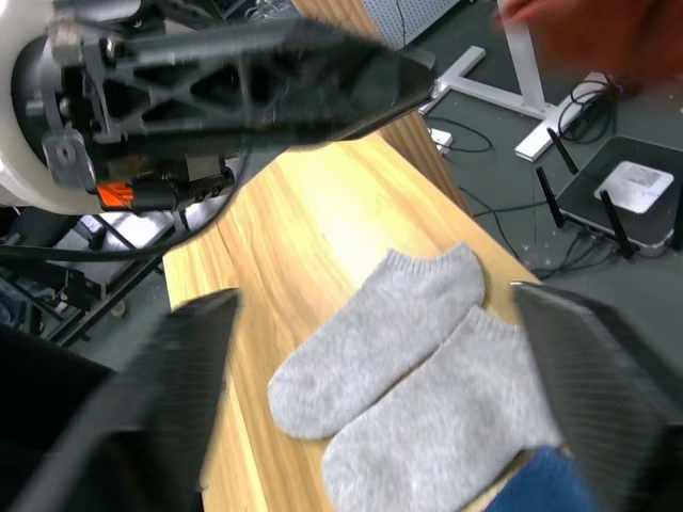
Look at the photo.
Operator: Estimate the distance between the camera and the surface at (x=587, y=369).
Robot: 3 inches
Operator: Estimate the distance between the camera and the surface at (x=493, y=258).
Robot: 11 inches
Operator: Estimate the distance between the camera and the grey socks located at (x=406, y=320).
Robot: 11 inches
Operator: Estimate the distance between the camera and the surface at (x=411, y=422).
Robot: 10 inches
Operator: Estimate the distance between the camera and the surface at (x=461, y=397).
Robot: 9 inches
Operator: Estimate the distance between the camera and the surface at (x=419, y=418).
Robot: 10 inches
Operator: Checking: how far is the surface at (x=606, y=105) from my camera right now?
Robot: 42 inches
Operator: Depth to the surface at (x=557, y=158), please.
Robot: 42 inches
